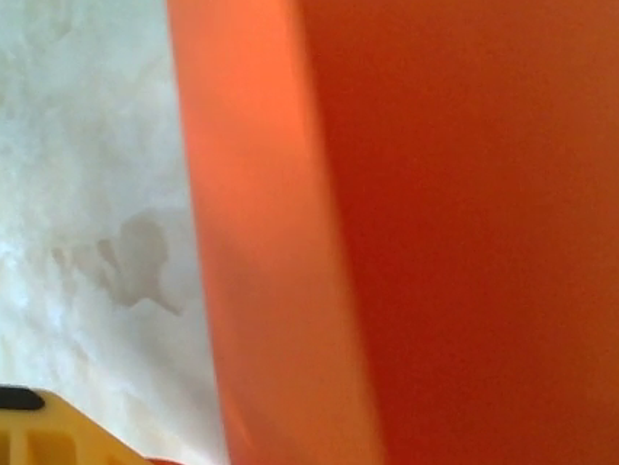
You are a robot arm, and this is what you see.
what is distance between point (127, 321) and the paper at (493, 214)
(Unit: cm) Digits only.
11.8

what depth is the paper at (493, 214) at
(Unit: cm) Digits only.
9.0

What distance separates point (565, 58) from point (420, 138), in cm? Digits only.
2.4

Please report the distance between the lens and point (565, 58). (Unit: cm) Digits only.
8.2

